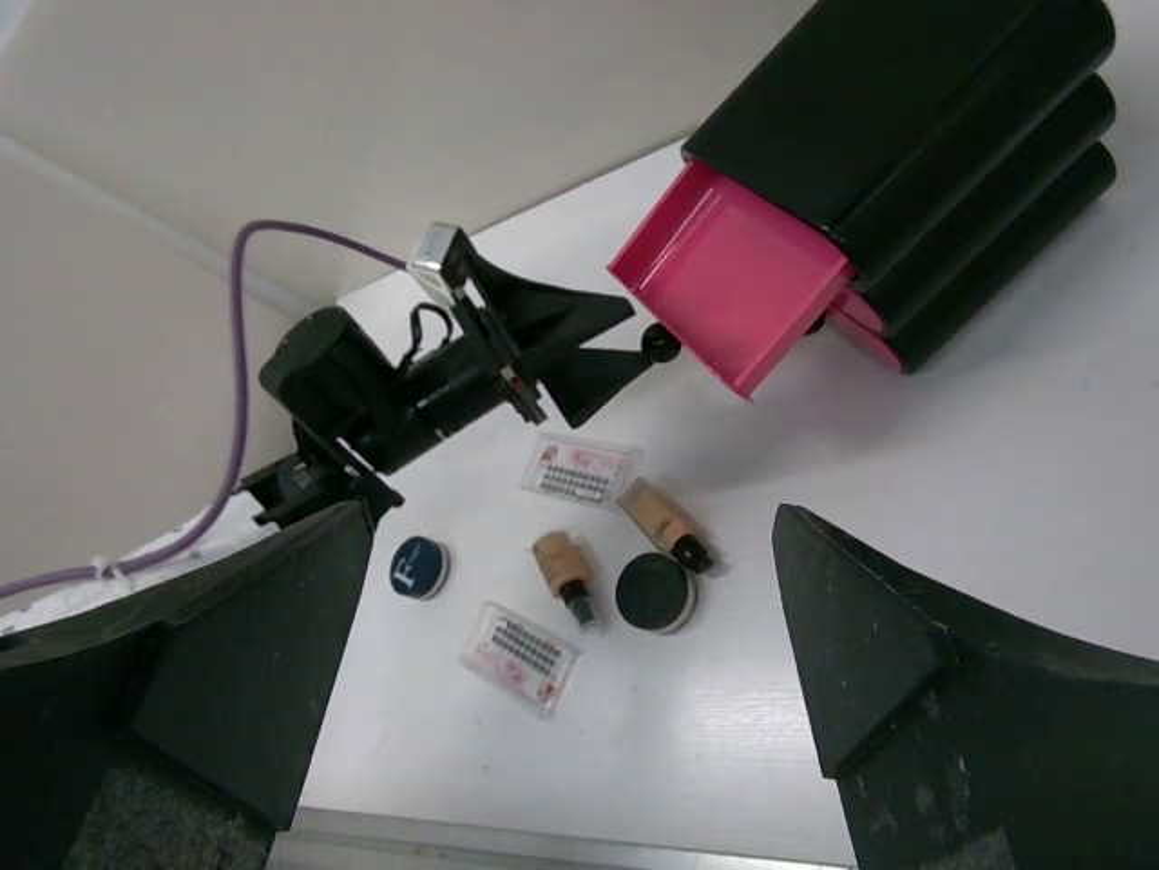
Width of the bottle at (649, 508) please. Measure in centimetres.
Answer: ~3.7 centimetres
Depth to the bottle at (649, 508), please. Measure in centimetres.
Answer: ~59.3 centimetres
